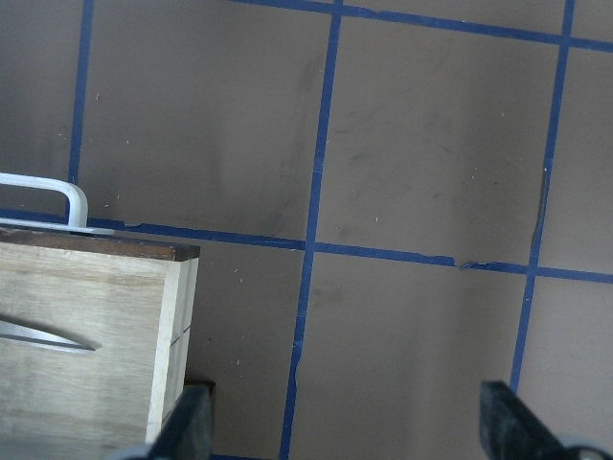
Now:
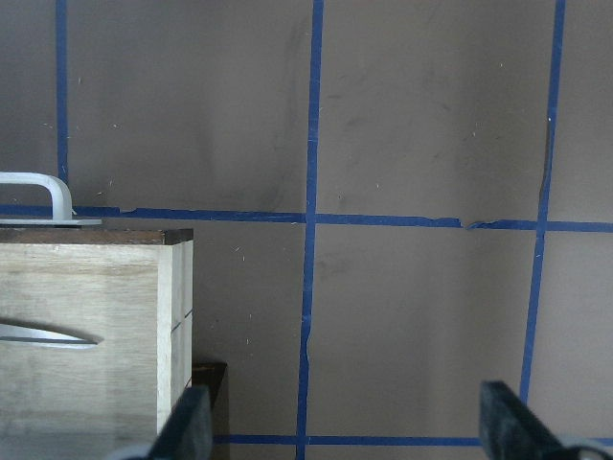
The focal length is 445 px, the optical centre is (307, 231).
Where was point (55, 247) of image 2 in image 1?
[66, 253]
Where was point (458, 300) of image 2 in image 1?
[447, 337]
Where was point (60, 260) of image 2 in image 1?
[68, 266]
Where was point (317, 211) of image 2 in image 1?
[316, 239]
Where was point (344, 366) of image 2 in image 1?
[331, 394]
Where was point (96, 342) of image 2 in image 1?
[93, 348]
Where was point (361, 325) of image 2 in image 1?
[351, 354]
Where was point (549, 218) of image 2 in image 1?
[539, 264]
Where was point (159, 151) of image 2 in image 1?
[170, 170]
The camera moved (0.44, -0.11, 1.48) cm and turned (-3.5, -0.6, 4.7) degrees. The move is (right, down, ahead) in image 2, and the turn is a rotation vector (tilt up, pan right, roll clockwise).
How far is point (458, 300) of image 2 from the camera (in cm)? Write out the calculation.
Match in image 1: (447, 337)
Lens distortion: small
With the camera's turn undone = (447, 337) rotated by (3.5, 0.6, -4.7) degrees = (458, 297)
Parallax in y = 297 - 300 = -3 px, too small to triangulate
Depth ≈ 46.2 cm
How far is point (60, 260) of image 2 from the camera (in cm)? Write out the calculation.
Match in image 1: (68, 266)
Lens distortion: small
With the camera's turn undone = (68, 266) rotated by (3.5, 0.6, -4.7) degrees = (77, 258)
Parallax in x = 77 - 60 = 17 px
Pixels from centre = 77 - 307 = -230 px
Depth = (focal length × move right - pixels from centre × move ahead) / parallax = (445 × 0.44 - (-230) × 1.48) / 17 = (195.8 - (-340.4)) / 17 = 536.2 / 17 = 31.5 cm
